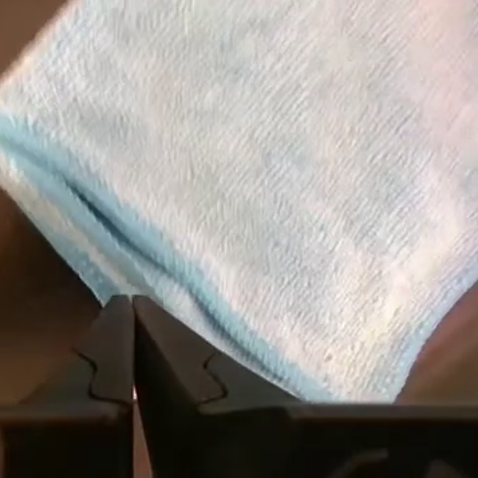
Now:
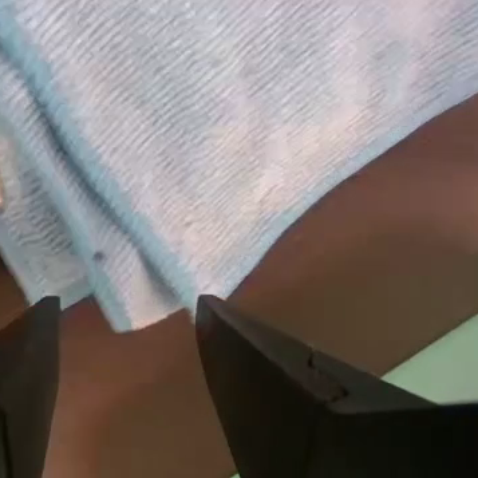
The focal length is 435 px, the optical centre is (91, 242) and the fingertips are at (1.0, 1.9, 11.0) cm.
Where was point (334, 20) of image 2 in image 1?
[415, 168]
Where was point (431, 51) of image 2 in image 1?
out of view
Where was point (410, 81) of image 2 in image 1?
out of view
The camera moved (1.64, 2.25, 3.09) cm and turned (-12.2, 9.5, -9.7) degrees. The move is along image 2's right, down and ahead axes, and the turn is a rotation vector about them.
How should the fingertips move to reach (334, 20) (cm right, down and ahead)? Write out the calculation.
Same point in image 1: (415, 168)
Lens distortion: small
Without the rotation = (415, 168) rotated by (12.2, -9.5, 9.7) degrees = (340, 129)
Disparity in y = 129 - 20 = 109 px
Pixels from centre = 129 - 242 = -113 px
Depth = (focal length × move down - pixels from centre × move ahead) / disparity = (435 × 2.25 - (-113) × 3.09) / 109 = (978.75 - (-349.17)) / 109 = 1327.92 / 109 = 12.2 cm
Right of the camera = (x - centre x) × depth / focal length = (334 - 91) × 12.2 / 435 = 6.8 cm
Down from the camera = (y - centre y) × depth / focal length = (20 - 242) × 12.2 / 435 = -6.2 cm
From the fingertips = (right, down, depth) - fingertips = (6.8, -6.2, 12.2) - (1.0, 1.9, 11.0) = (5.8, -8.1, 1.2) cm
Between the fingers? no
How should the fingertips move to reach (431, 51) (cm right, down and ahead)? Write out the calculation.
Same point in image 1: out of view, so can't triangulate
Depth ≈ 13.3 cm
Right of the camera ≈ 10.6 cm
Down from the camera ≈ -5.9 cm
From the fingertips = (right, down, depth) - fingertips = (10.6, -5.9, 13.3) - (1.0, 1.9, 11.0) = (9.6, -7.8, 2.3) cm
Between the fingers? no
